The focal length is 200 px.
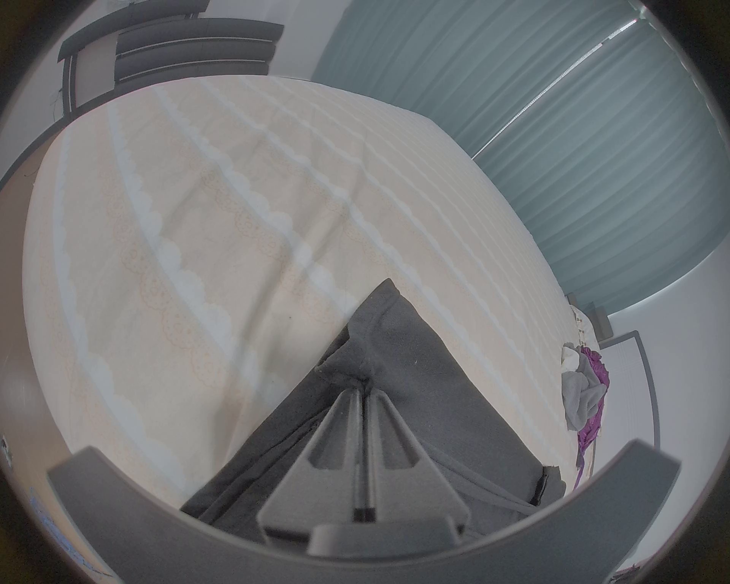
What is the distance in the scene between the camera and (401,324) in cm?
15.7

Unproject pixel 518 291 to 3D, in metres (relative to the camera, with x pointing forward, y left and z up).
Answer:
(0.351, -0.323, 0.001)

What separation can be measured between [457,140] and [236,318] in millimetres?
1561

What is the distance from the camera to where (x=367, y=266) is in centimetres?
17.0

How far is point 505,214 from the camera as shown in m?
0.644

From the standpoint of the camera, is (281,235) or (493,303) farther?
(493,303)

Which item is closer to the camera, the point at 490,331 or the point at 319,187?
the point at 319,187

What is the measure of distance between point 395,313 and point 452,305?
89 millimetres

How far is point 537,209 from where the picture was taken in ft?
3.320

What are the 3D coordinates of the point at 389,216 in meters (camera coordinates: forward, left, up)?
(0.216, -0.029, 0.086)

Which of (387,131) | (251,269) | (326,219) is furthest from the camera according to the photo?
(387,131)

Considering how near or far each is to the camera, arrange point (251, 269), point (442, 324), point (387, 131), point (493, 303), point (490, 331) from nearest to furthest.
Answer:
point (251, 269)
point (442, 324)
point (490, 331)
point (493, 303)
point (387, 131)

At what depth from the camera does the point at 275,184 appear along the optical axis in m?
0.154

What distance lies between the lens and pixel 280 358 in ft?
0.356

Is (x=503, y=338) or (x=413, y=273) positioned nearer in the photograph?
(x=413, y=273)

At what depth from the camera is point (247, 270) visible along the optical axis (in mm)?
117

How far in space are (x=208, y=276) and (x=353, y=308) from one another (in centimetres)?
10.2

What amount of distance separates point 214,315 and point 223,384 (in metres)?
0.040

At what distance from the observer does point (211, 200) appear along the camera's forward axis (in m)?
0.118

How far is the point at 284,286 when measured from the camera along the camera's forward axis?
0.416ft

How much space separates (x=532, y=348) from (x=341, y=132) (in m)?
0.507

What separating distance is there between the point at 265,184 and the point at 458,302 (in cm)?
23.5

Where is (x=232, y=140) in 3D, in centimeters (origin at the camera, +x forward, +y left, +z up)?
(15.0, 13.8, 15.8)
